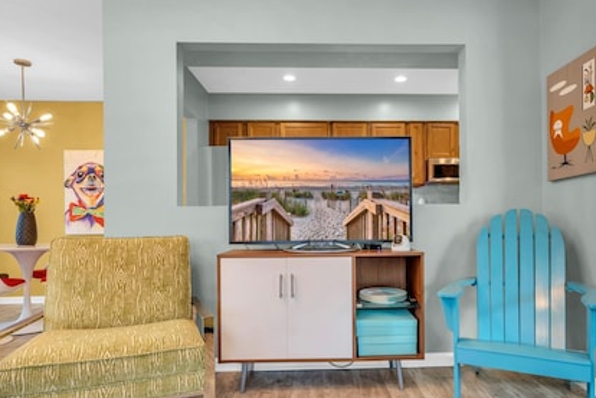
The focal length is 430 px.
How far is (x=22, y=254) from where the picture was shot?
4202 mm

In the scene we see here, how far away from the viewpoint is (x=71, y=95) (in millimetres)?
5488

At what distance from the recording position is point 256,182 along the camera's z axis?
2.70m

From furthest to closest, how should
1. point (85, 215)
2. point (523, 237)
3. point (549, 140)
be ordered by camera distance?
point (85, 215)
point (549, 140)
point (523, 237)

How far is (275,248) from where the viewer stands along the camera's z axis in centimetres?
285

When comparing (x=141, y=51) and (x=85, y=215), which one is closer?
(x=141, y=51)

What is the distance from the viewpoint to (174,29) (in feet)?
9.64

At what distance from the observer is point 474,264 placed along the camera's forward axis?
2802 millimetres

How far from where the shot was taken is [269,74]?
424cm

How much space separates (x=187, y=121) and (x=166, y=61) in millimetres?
1252

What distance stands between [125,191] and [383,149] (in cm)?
165

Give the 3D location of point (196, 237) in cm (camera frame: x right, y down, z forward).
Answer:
(-66, 26, 288)

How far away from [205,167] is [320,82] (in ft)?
4.87

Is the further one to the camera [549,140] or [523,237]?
[549,140]

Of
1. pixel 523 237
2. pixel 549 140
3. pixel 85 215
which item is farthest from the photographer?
pixel 85 215

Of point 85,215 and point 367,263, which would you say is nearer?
point 367,263

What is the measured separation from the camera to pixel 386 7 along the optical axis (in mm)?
2930

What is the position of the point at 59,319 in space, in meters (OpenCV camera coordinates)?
(-1.24, 0.64, 2.32)

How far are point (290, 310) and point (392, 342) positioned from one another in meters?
0.61

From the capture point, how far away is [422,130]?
16.3 ft

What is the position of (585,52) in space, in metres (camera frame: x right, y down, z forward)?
(1.61, -0.81, 2.38)

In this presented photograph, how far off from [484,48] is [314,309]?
205 cm

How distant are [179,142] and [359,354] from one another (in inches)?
69.6
